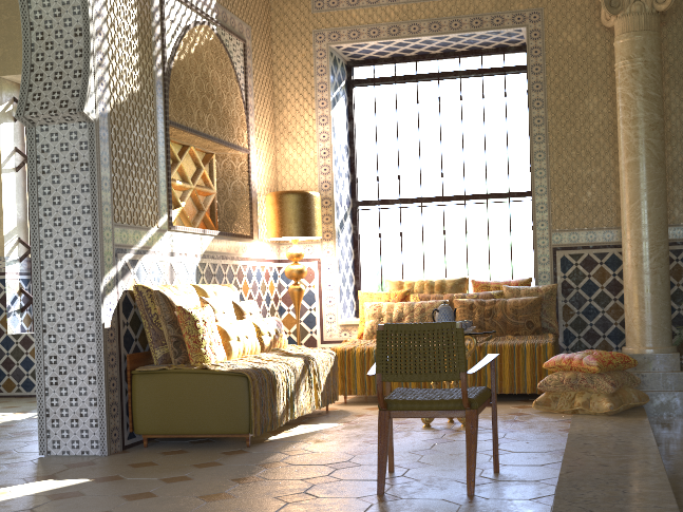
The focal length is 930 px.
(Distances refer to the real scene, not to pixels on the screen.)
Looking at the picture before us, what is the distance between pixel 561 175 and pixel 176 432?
6432 mm

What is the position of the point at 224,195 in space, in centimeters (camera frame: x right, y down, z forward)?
(-151, -78, 1231)

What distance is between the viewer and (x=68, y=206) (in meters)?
8.92

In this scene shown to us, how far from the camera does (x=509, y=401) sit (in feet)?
37.5

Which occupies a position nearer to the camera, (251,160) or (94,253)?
(94,253)

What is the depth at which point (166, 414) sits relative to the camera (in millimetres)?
9004

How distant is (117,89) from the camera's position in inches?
369

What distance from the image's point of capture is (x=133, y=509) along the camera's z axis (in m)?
6.48

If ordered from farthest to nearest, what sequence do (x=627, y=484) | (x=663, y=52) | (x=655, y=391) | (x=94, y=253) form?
(x=663, y=52), (x=655, y=391), (x=94, y=253), (x=627, y=484)

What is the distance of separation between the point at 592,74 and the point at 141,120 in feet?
20.2

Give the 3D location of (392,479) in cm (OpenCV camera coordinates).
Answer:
(38, 170, 703)

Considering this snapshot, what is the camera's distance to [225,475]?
7.54 metres

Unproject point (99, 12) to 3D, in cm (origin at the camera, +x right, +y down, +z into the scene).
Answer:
(-227, -230, 911)

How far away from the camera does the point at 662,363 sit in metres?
11.2

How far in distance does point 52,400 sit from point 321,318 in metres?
5.15

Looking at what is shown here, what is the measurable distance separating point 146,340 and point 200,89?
128 inches

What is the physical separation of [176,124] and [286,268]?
289 centimetres

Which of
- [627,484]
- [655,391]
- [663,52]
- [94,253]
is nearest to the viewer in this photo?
[627,484]

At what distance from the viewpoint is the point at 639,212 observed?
11.4 metres

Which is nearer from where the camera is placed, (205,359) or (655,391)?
(205,359)

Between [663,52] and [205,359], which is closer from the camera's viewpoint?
[205,359]

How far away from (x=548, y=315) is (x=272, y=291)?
3886mm

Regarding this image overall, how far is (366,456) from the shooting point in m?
8.07
